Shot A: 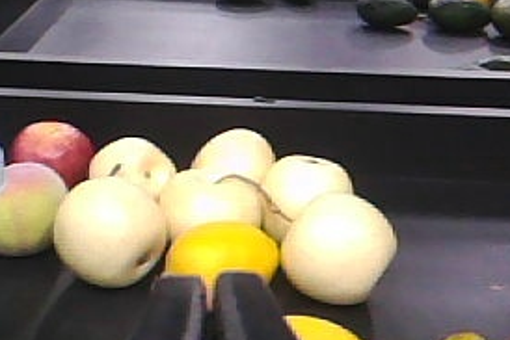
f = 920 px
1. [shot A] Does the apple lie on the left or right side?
left
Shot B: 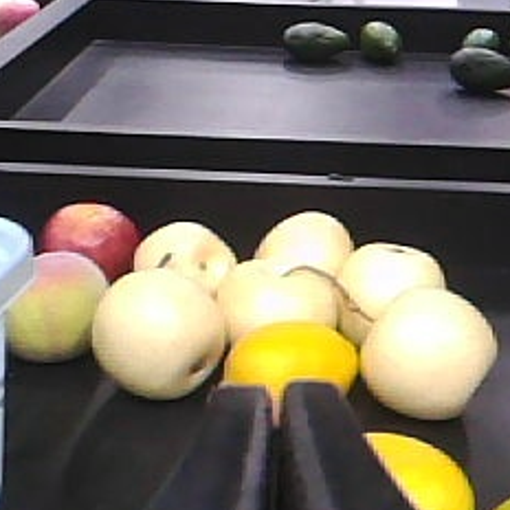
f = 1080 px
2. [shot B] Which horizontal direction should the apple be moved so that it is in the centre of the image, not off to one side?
right
